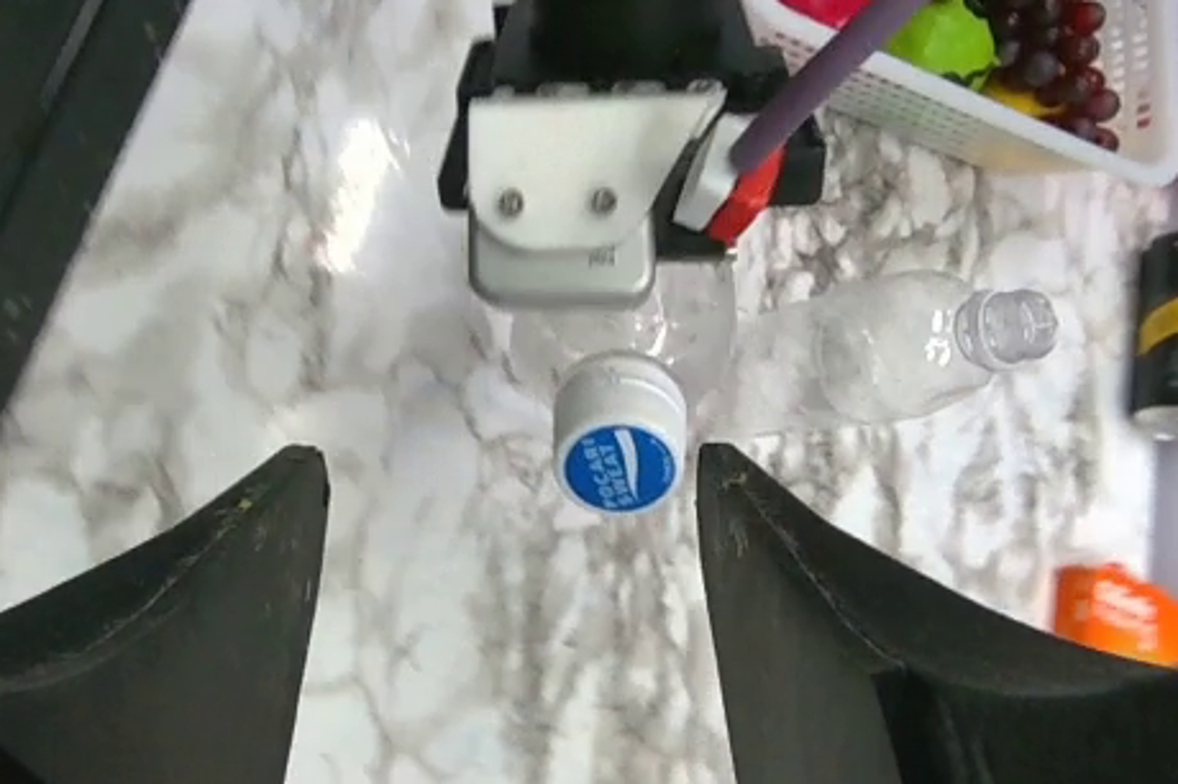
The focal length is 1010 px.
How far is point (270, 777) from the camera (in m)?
0.117
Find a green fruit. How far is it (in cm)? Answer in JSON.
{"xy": [943, 39], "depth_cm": 57.6}
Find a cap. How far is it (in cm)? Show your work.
Position in the image: (621, 403)
Opposite edges: (619, 352), (619, 513)
Size in pixels = 513 - 352 = 161 px
Actual size ~ 3.7 cm
Depth = focal length * actual size / size in pixels = 1010 * 3.7 / 161 = 23.2 cm
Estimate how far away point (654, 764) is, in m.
0.504
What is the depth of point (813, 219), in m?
0.617
